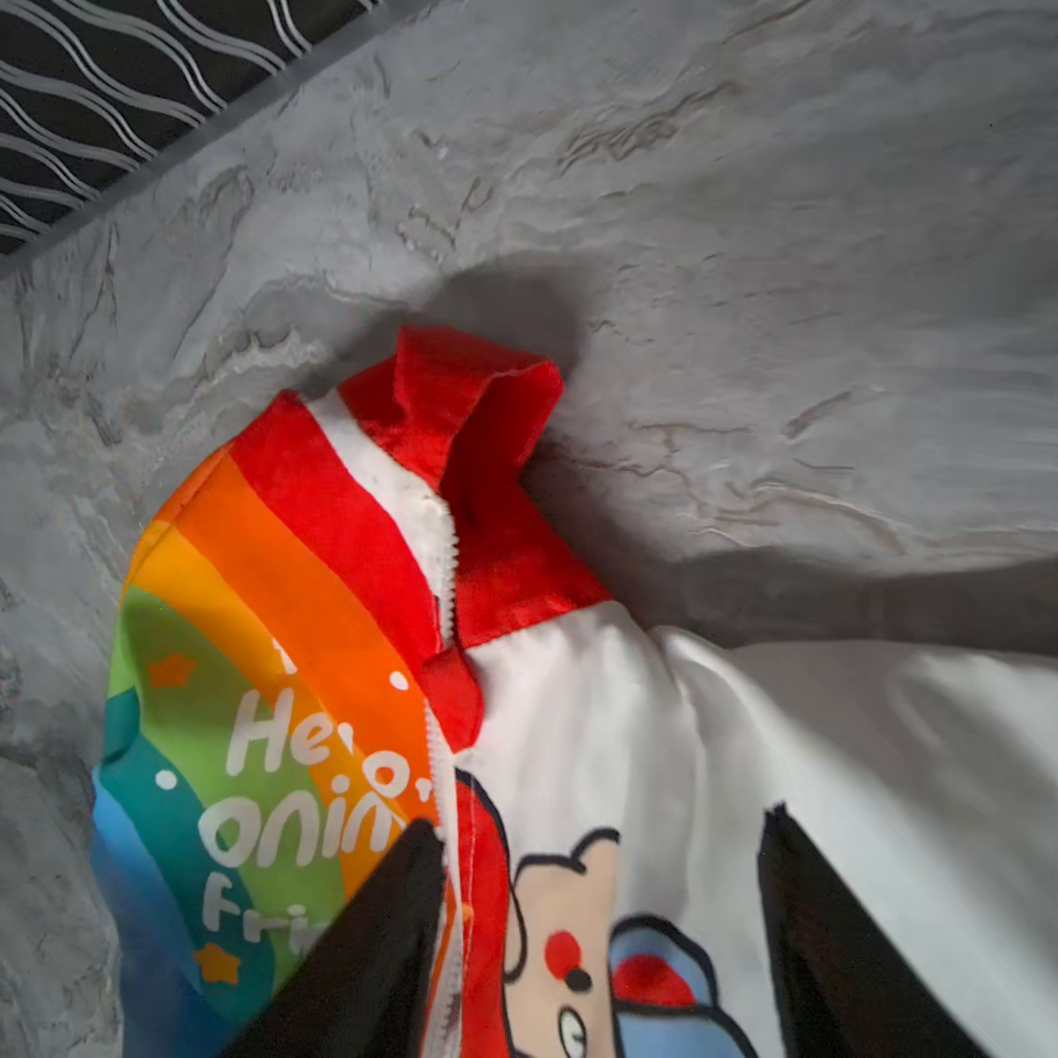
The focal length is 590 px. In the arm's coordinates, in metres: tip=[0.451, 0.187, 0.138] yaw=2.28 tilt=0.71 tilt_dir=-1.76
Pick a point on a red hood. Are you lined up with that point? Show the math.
Red hood: pixel (481, 393)
Where the gripper would land if lowered vertically: (727, 725)
Gap right in the image ≈ -0.075 m
Gap up in the image ≈ 0.094 m
Image right, in the arm's axes = (cos(yaw), sin(yaw)) = (cos(2.28), sin(2.28)) = (-0.651, 0.759)
Image up, in the arm's axes = (-sin(yaw), cos(yaw)) = (-0.759, -0.651)
Move = gap right · image right + gap up · image up = -0.075 · (-0.651, 0.759) + 0.094 · (-0.759, -0.651) = (-0.023, -0.118) m
Target = tip + move = (0.451, 0.187) + (-0.023, -0.118) = (0.428, 0.069) m
Length of the move = √((-0.023)² + (-0.118)²) = 0.120 m
Lined up (within 0.02 m)? 0.120 ≥ 0.02, so no
